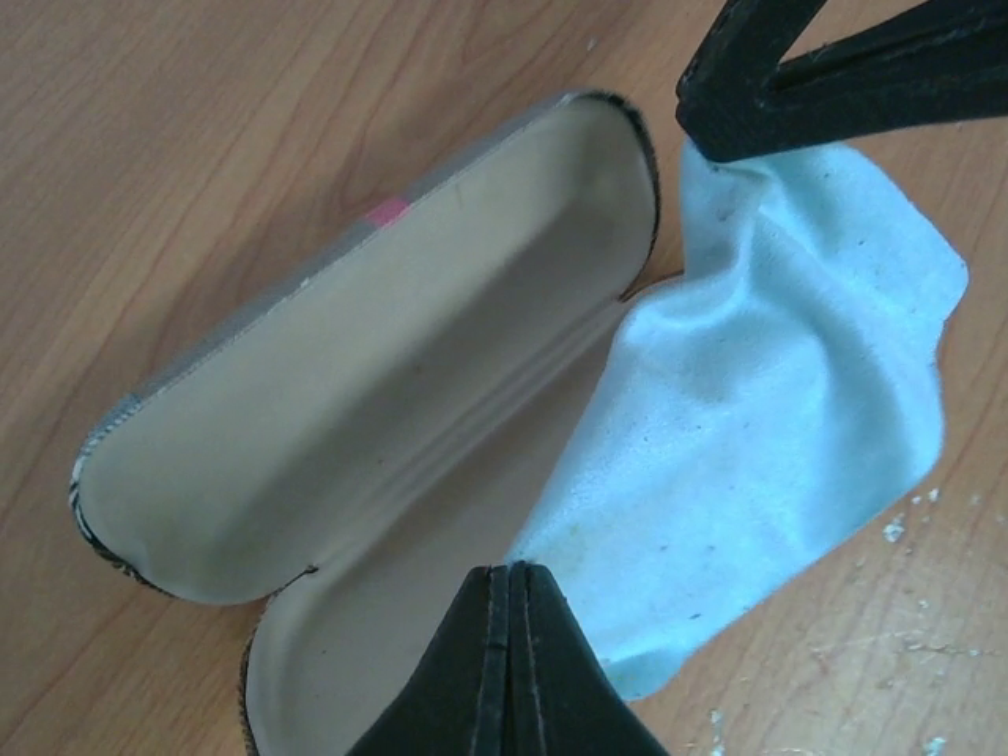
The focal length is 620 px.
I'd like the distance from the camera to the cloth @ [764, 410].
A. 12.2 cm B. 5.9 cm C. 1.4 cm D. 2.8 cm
A.

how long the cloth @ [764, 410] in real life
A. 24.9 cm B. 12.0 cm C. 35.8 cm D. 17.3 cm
B.

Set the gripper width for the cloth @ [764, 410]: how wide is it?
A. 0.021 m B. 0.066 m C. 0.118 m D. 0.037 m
B.

